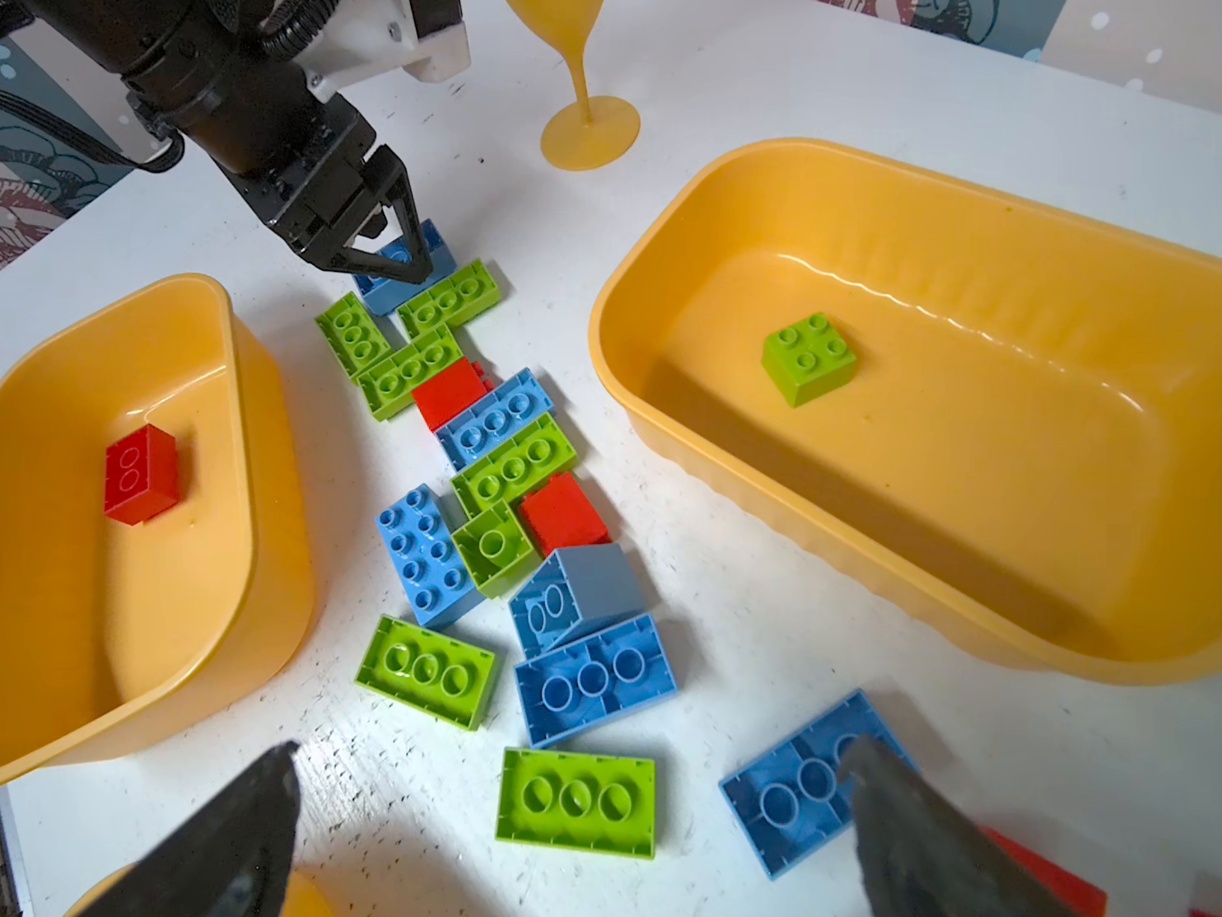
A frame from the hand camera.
With pixel columns counted from the left edge, is the centre column minus the blue lego seen at 411,524's column negative or positive?
Answer: positive
If the photo were rotated a quarter turn counterclockwise, would the blue lego seen at 411,524 end up nearer the top or bottom?
Answer: bottom
